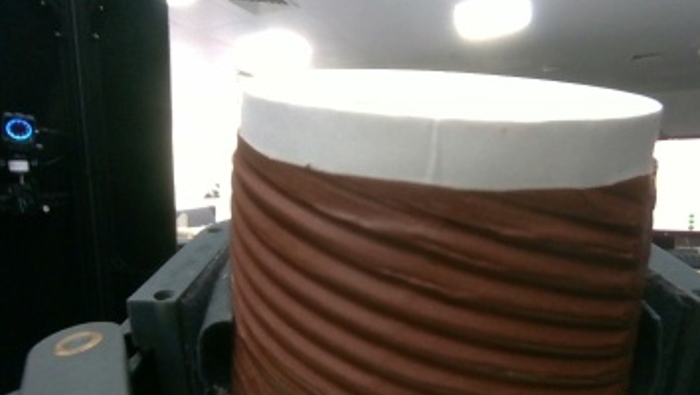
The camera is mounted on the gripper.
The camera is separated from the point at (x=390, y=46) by 169.6 inches.
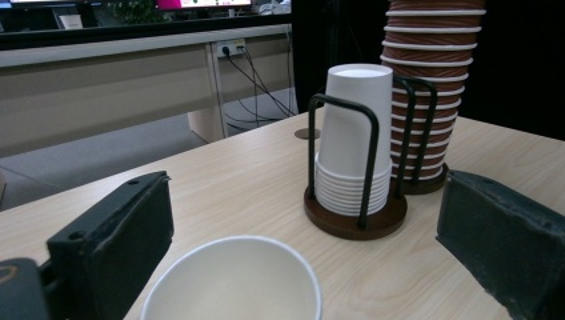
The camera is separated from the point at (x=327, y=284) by 9.1 inches.
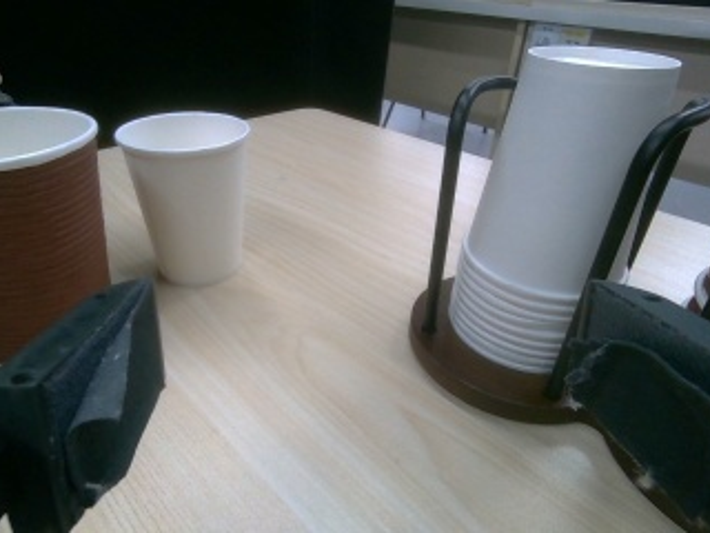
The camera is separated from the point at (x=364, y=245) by 13.8 inches.
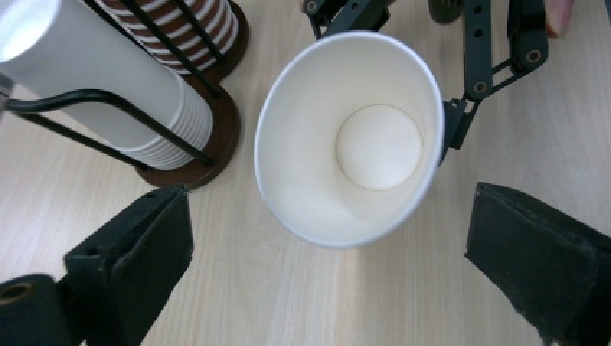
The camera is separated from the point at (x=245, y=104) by 11.2 inches.
